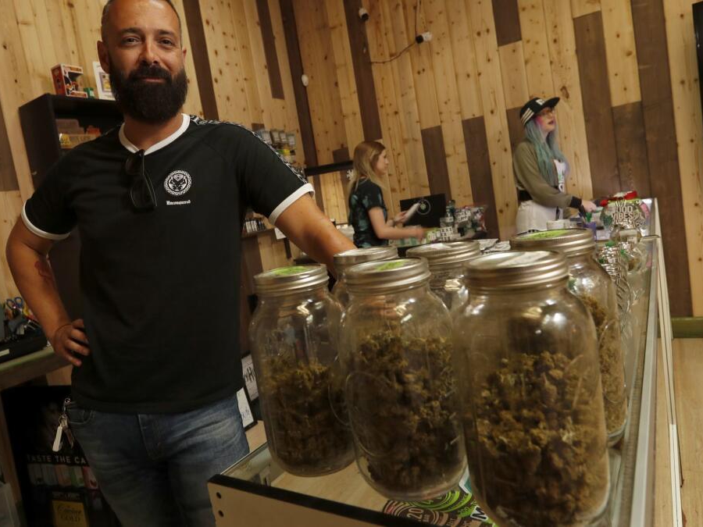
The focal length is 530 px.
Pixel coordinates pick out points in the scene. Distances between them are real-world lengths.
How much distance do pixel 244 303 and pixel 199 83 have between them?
1747 millimetres

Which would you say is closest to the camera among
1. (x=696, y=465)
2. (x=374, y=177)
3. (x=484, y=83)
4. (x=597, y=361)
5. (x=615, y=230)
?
(x=597, y=361)

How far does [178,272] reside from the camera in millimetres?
1165

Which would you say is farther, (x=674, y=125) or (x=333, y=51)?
(x=333, y=51)

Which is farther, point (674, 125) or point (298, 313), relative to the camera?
point (674, 125)

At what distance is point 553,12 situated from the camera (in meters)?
4.21

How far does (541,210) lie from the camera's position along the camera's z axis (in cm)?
383

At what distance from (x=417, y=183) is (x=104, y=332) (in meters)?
3.97

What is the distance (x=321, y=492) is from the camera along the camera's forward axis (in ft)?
1.97

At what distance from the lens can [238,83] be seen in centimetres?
449

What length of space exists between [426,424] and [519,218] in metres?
3.62

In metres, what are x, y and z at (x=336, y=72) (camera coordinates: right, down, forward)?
(-0.15, -1.83, 5.08)

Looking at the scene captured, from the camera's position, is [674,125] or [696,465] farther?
[674,125]

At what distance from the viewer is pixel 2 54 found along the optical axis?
2650 mm

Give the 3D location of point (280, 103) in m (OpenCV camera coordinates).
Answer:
(-0.68, -1.51, 4.98)

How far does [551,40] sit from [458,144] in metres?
1.03

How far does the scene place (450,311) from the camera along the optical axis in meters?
0.62

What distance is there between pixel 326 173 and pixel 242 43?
1.40 meters

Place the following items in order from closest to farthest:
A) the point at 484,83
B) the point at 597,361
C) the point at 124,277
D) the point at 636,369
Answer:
the point at 597,361 → the point at 636,369 → the point at 124,277 → the point at 484,83

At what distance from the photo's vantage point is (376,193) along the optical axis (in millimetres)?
3655

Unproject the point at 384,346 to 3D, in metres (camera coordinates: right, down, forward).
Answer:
(0.03, 0.09, 0.55)

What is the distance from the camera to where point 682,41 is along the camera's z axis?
3878 mm

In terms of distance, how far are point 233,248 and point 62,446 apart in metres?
1.50
